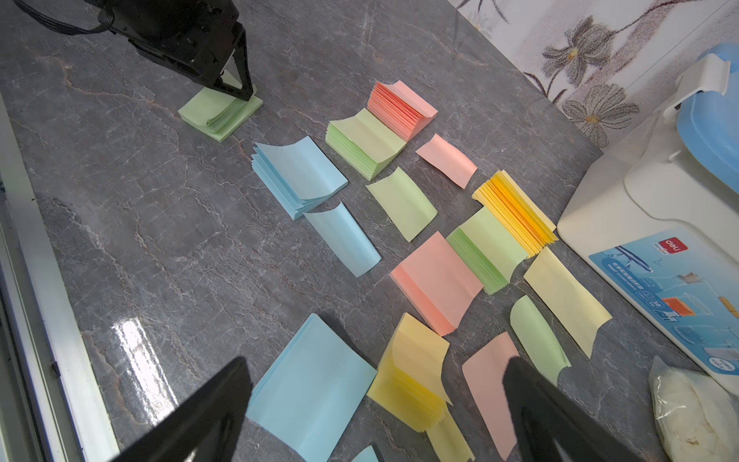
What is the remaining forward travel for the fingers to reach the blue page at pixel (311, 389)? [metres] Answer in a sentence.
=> The approach depth from the fingertips to the blue page at pixel (311, 389) is about 0.071 m.
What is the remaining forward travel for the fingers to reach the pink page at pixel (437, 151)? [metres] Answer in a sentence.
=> The approach depth from the fingertips to the pink page at pixel (437, 151) is about 0.321 m.
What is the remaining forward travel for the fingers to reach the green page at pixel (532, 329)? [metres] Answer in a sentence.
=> The approach depth from the fingertips to the green page at pixel (532, 329) is about 0.151 m.
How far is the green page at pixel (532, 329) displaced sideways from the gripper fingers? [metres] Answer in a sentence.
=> To line the gripper up with the green page at pixel (532, 329), it needs to move 0.173 m to the right.
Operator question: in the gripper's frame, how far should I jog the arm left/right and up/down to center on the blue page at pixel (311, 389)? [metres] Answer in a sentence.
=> In gripper coordinates, pointing the fingers straight at the blue page at pixel (311, 389) calls for a shift of 0.054 m to the left and 0.119 m down.
